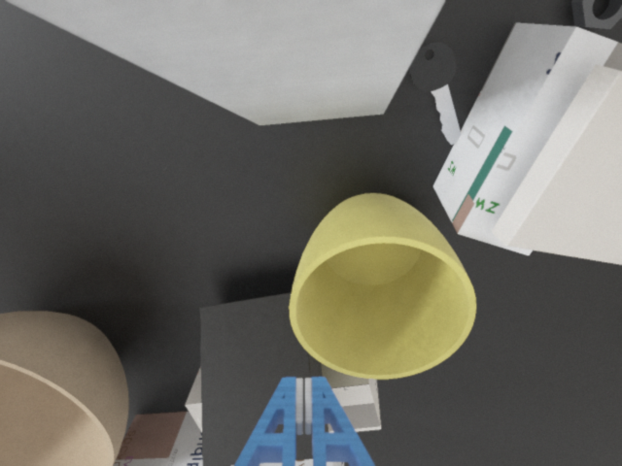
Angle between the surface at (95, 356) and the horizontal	68 degrees
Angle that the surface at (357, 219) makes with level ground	86 degrees
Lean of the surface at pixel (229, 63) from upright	21 degrees
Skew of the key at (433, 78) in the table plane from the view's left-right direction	66 degrees
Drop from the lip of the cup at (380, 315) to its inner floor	56 mm
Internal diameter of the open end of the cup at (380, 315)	69 mm
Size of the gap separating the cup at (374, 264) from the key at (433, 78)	33 mm
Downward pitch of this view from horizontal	60 degrees
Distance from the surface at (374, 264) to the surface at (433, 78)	97 mm
